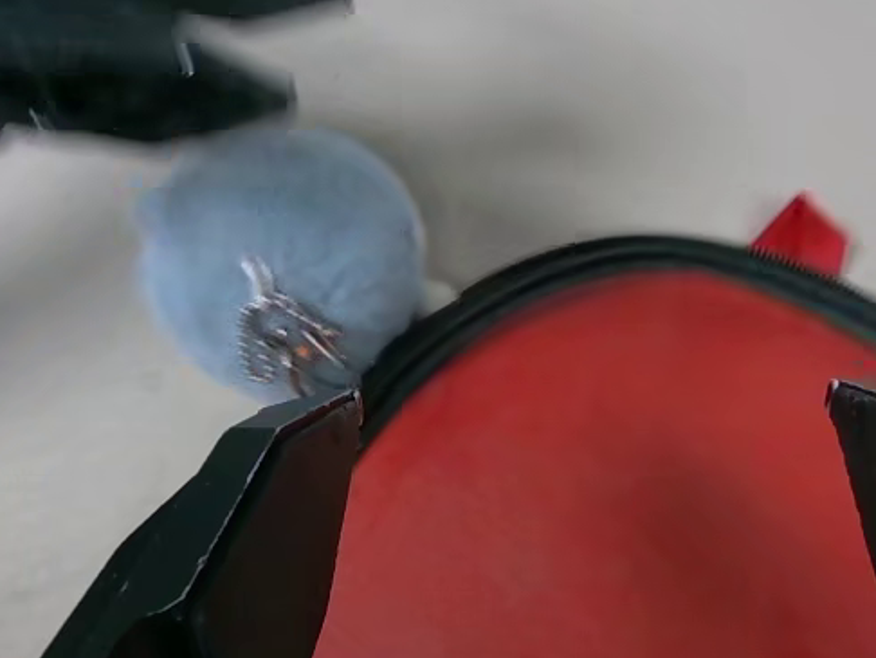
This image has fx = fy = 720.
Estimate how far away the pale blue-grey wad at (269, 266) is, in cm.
18.3
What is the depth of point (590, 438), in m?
0.177
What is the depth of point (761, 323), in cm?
18.5
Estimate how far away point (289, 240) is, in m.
0.168
